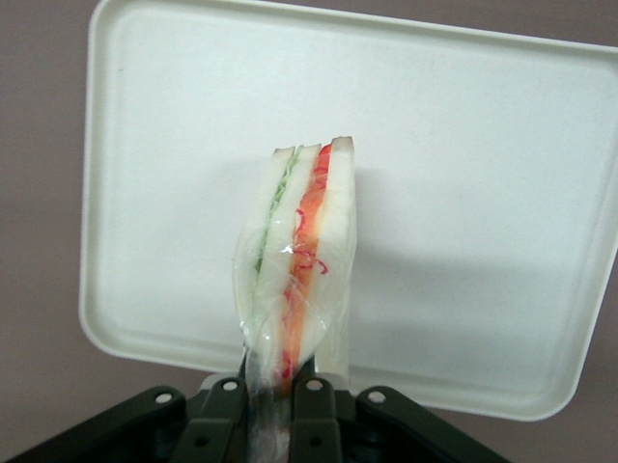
How far does the tray at column 463, row 193 lie from the point of view of this shot?
Answer: About 26.8 cm
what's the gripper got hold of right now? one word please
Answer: sandwich
How much farther away does the point at column 577, row 285 sit than the sandwich at column 297, row 260?
Answer: About 14.1 cm
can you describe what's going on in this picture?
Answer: a black gripper at the bottom of the view is holding a sandwich in clear plastic wrap, with white bread and green and orange-red fillings. behind it is an empty-looking white tray with rounded corners, resting on a plain brownish surface.
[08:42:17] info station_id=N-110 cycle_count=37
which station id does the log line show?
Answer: the station id is N-110.
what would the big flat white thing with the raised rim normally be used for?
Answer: it's normally used for carrying or holding food and other items.
how much deeper in the frame is the point at column 126, row 121 than the point at column 187, row 438
Answer: About 18.7 cm
Straight-line distance, the sandwich at column 297, row 260 to the tray at column 463, row 193?
Answer: About 18.2 cm
